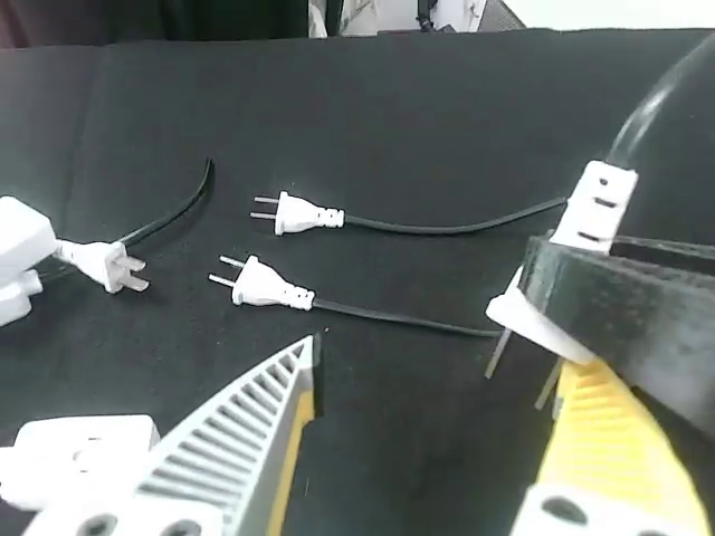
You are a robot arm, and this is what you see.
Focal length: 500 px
[request] Estimate depth: the spot at pixel (95, 142).
a) 328 mm
b) 623 mm
c) 172 mm
[reply] a
[request] need distance the spot at pixel (437, 367) to the spot at pixel (78, 520)
a) 116 mm
b) 194 mm
[reply] b
[request] How far apart, point to point, are the spot at pixel (158, 281) and the spot at pixel (26, 316)?
a) 63 mm
b) 25 mm
c) 101 mm
d) 39 mm
[reply] a
[request] I need to know which of the spot at pixel (489, 166) and the spot at pixel (217, 290) is farther from the camera.
a) the spot at pixel (489, 166)
b) the spot at pixel (217, 290)
[reply] a
[request] More than 100 mm between the camera and the spot at pixel (78, 520)?
a) Yes
b) No
[reply] b
[request] The spot at pixel (26, 316) is how far from the camera?
a) 251 mm
b) 176 mm
[reply] a
[request] Estimate how far from the lens the spot at pixel (437, 367) is.
a) 247 mm
b) 73 mm
c) 165 mm
d) 110 mm
[reply] a
